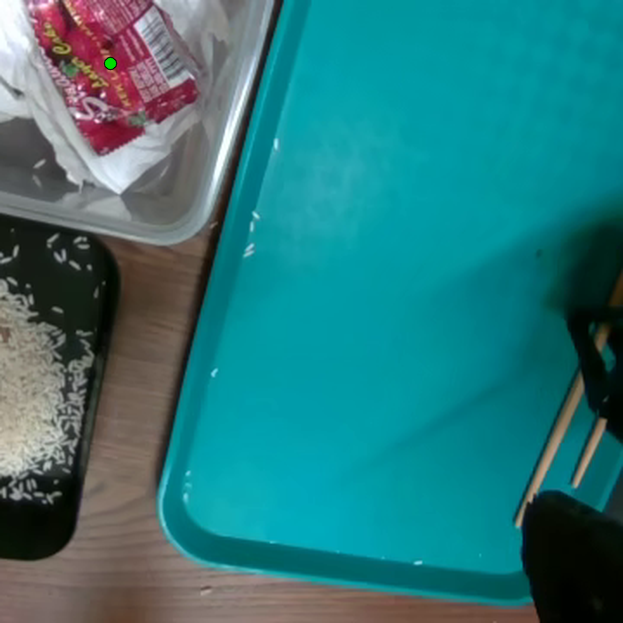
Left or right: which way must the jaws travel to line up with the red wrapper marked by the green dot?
Aligning the TCP with the red wrapper marked by the green dot requires a shift to the left.
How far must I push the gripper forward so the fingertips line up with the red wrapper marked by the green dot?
The along-axis distance from the fingertips to the red wrapper marked by the green dot works out to 212 mm.
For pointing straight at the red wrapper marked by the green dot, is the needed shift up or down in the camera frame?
The gripper, to aim squarely at the red wrapper marked by the green dot, must move in the image up.
